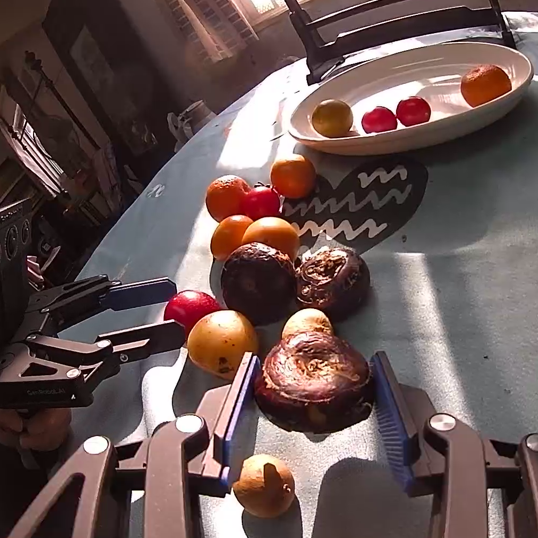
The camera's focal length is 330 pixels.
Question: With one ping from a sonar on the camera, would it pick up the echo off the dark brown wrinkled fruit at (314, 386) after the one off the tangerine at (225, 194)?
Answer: no

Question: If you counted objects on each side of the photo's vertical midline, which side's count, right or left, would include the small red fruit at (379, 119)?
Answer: right

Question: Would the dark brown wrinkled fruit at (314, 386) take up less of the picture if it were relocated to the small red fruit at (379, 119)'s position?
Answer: yes

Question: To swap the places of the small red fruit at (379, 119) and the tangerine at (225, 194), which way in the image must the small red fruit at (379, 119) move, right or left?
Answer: left

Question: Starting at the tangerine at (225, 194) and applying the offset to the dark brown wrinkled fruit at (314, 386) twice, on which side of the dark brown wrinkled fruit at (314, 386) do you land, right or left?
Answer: right

